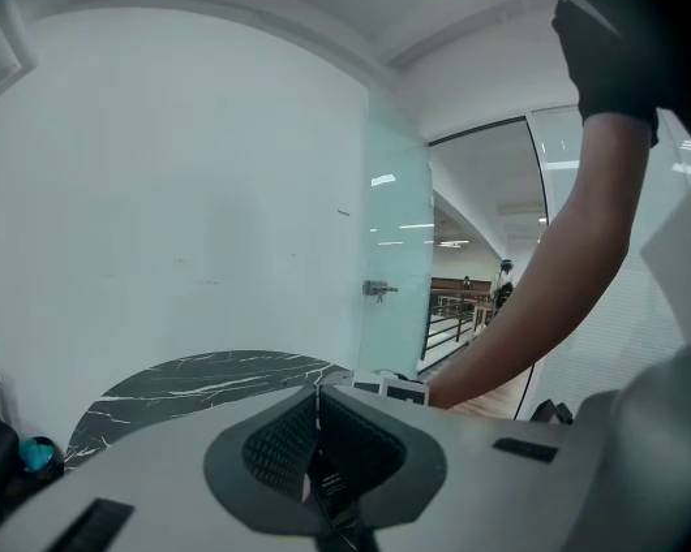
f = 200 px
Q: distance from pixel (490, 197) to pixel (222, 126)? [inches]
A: 141.5
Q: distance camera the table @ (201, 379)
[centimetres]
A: 44.0
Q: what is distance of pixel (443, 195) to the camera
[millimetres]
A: 2357
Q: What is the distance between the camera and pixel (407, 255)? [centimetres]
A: 143.3
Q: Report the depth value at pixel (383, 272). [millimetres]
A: 1275
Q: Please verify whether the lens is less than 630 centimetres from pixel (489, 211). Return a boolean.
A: true
